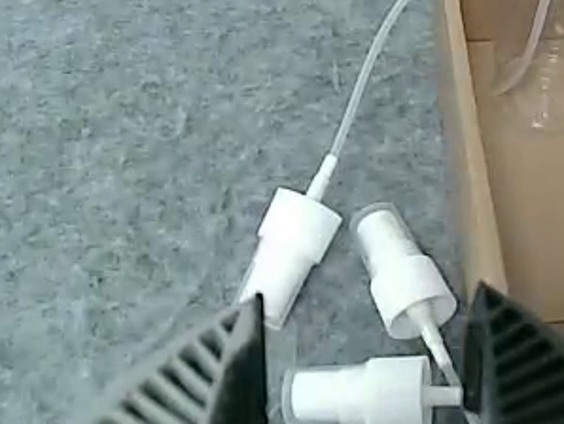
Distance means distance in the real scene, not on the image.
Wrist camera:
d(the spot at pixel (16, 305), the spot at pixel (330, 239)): 12 centimeters
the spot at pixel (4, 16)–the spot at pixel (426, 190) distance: 23 centimeters
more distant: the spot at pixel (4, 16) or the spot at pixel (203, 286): the spot at pixel (4, 16)
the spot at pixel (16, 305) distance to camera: 33 centimeters
